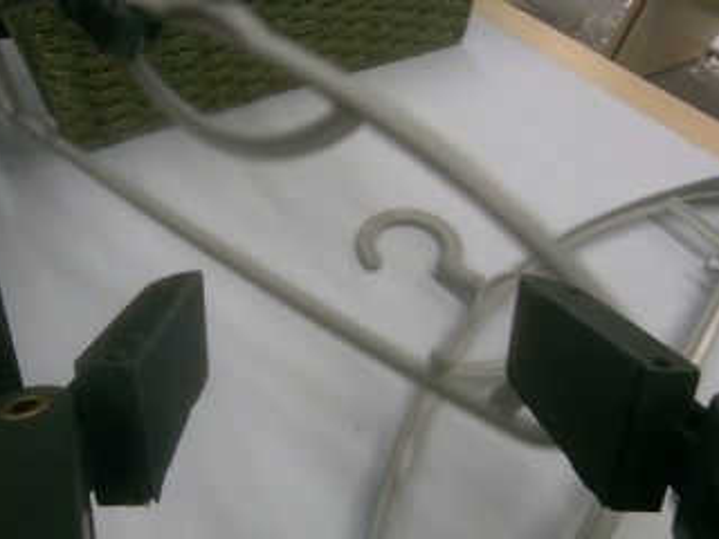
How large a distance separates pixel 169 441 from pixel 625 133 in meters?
0.448

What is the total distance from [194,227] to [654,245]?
11.84 inches

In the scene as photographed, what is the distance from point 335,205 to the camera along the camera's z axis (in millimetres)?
330

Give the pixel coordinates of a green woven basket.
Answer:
[232,57]

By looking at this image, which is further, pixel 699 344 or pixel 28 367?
pixel 699 344

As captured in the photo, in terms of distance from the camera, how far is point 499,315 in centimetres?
28.8

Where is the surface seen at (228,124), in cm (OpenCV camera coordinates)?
(-10.2, -11.2, 37.0)

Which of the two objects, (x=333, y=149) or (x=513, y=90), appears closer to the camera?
(x=333, y=149)

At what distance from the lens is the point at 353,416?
24.0 cm

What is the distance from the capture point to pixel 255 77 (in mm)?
378

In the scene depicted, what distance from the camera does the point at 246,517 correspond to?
206 millimetres

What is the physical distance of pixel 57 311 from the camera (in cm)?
25.3

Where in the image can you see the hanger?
(378,124)

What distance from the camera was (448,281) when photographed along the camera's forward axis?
30.1cm

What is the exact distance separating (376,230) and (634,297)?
161 mm

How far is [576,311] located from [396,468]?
164mm

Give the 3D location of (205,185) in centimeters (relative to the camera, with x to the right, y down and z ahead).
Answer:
(-10.6, -5.8, 32.7)

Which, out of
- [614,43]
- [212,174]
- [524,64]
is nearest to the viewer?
[212,174]

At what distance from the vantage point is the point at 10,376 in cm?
31.5
